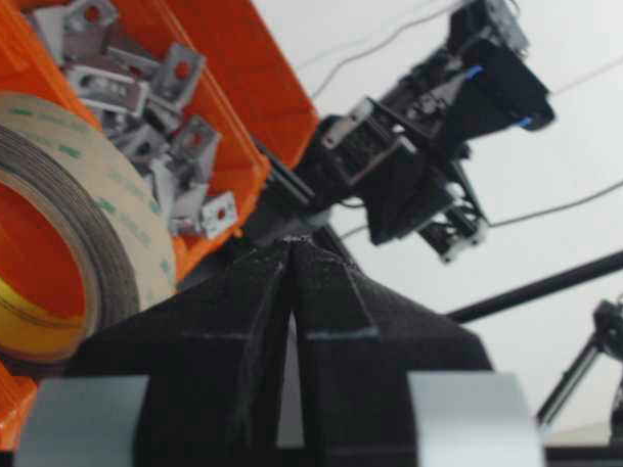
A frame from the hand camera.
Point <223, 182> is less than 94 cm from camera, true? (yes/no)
yes
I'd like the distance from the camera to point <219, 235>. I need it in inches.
Roughly 15.4 in from the viewpoint.
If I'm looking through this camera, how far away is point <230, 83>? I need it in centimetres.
Roughly 47.4 cm from the viewpoint.
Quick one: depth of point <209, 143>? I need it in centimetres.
About 35.6 cm.
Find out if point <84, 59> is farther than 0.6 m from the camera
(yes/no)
no
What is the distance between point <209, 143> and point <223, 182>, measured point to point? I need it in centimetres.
Somewhere around 3.6 cm.
